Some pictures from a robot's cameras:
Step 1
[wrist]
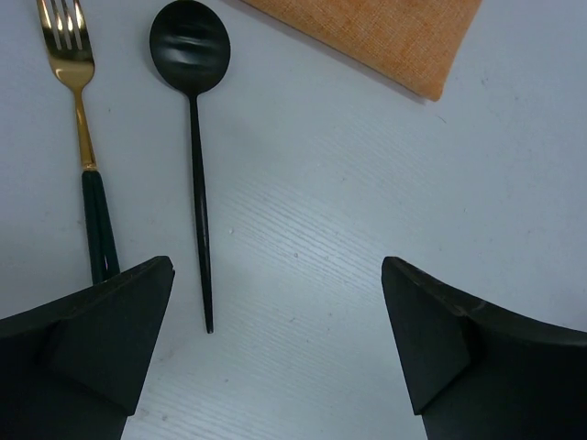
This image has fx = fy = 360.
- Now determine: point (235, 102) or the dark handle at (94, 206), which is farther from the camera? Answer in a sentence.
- Between the dark handle at (94, 206) and point (235, 102), the one that lies farther from the camera is point (235, 102).
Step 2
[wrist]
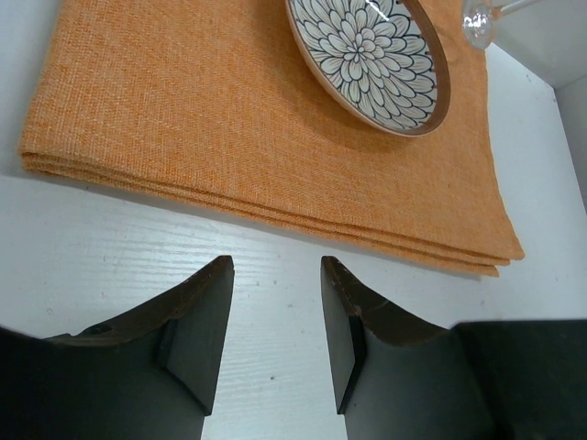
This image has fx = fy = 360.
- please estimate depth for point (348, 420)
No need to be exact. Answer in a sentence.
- The camera is separated from point (348, 420) by 0.09 meters.
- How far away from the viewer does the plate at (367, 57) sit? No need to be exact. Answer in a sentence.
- The distance between the lens and the plate at (367, 57) is 0.35 meters.
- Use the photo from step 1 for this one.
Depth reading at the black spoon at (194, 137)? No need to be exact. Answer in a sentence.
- The camera is separated from the black spoon at (194, 137) by 0.23 meters.
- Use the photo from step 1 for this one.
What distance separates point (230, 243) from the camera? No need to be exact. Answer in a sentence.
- The camera sees point (230, 243) at a depth of 0.24 meters.
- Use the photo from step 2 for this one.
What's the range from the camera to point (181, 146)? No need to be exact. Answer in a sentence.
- Point (181, 146) sits 0.22 meters from the camera.
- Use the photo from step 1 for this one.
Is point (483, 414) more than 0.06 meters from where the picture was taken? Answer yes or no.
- Yes.
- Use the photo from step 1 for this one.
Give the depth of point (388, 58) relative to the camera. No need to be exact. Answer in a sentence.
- Along the camera's viewing axis, point (388, 58) is 0.27 meters out.
